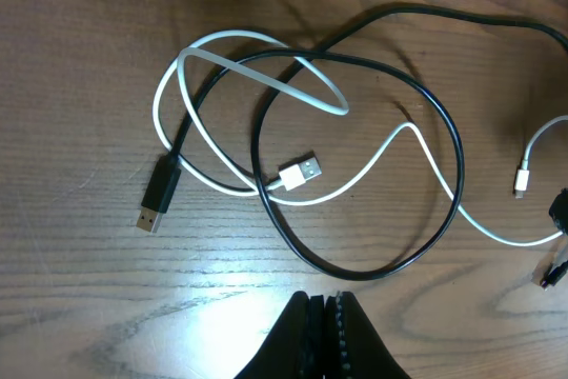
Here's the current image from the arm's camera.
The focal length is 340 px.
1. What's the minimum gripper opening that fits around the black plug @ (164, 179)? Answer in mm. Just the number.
14
